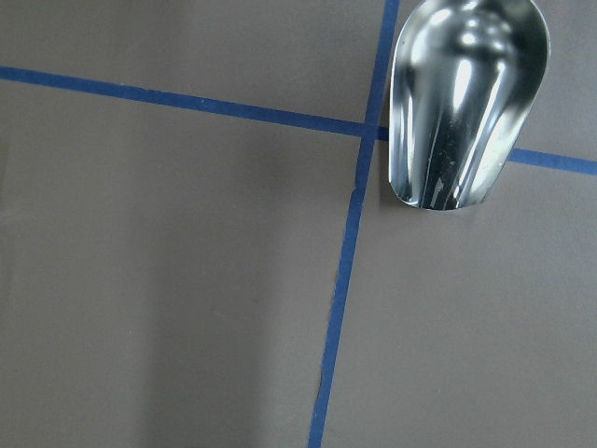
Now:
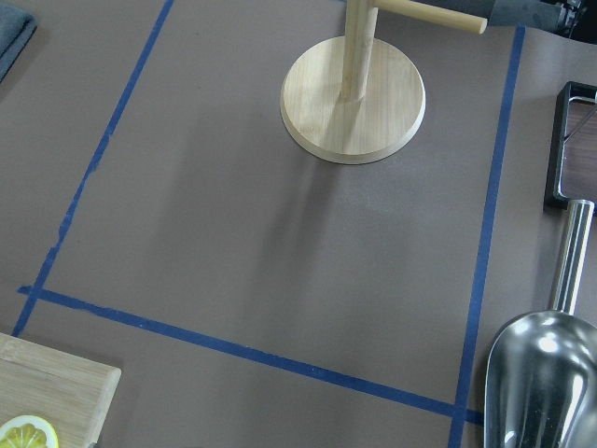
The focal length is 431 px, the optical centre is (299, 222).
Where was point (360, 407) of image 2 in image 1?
[258, 137]
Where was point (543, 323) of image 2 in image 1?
[463, 8]
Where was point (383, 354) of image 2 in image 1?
[282, 76]
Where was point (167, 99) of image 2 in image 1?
out of view
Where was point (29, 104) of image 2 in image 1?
out of view
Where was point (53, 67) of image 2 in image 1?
out of view
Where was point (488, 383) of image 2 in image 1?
[397, 89]
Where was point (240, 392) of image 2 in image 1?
[122, 135]
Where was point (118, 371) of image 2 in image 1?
out of view
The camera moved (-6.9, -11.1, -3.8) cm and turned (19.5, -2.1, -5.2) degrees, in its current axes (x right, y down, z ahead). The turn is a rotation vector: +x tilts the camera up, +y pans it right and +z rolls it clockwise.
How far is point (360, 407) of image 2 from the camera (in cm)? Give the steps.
In image 1: (258, 137)
Lens distortion: small
With the camera's turn undone = (258, 137) rotated by (-19.5, 2.1, 5.2) degrees = (275, 282)
Parallax in y = 282 - 407 = -125 px
Pixels from centre = 282 - 222 = 60 px
Depth = (focal length × move down - pixels from centre × move ahead) / parallax = (431 × (-11.1) - 60 × (-3.8)) / (-125) = (-4784.1 - (-228)) / (-125) = -4556.1 / (-125) = 36.4 cm
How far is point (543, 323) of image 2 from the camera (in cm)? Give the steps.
In image 1: (463, 8)
Lens distortion: small
With the camera's turn undone = (463, 8) rotated by (-19.5, 2.1, 5.2) degrees = (476, 182)
Parallax in y = 182 - 323 = -141 px
Pixels from centre = 182 - 222 = -40 px
Depth = (focal length × move down - pixels from centre × move ahead) / parallax = (431 × (-11.1) - (-40) × (-3.8)) / (-141) = (-4784.1 - 152) / (-141) = -4936.1 / (-141) = 35.0 cm
